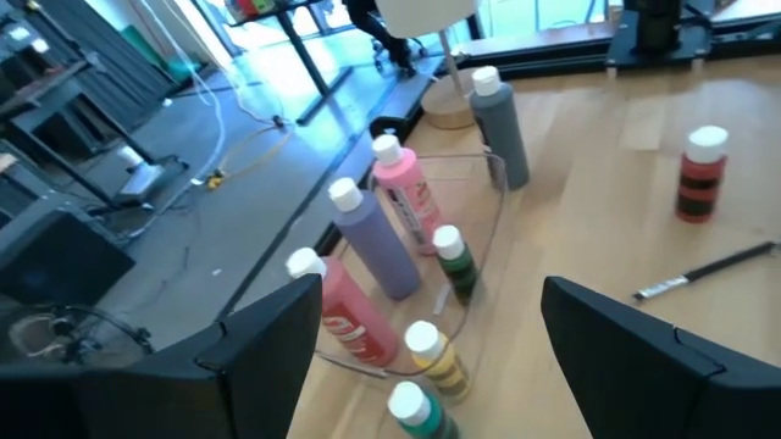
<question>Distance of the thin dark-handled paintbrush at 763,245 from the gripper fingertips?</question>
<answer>Around 40.9 cm</answer>
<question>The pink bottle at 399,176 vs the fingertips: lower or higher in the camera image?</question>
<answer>Higher</answer>
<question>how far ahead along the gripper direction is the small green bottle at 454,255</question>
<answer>Around 24.8 cm</answer>
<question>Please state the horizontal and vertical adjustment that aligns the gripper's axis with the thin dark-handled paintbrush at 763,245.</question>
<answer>32.6 cm right, 8.6 cm down</answer>
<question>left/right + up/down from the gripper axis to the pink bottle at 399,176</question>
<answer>0.6 cm left, 3.9 cm down</answer>
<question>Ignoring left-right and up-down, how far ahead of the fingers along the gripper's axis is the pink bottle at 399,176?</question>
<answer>Around 30.7 cm</answer>
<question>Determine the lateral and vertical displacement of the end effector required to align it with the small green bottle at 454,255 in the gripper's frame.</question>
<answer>4.6 cm right, 10.2 cm down</answer>
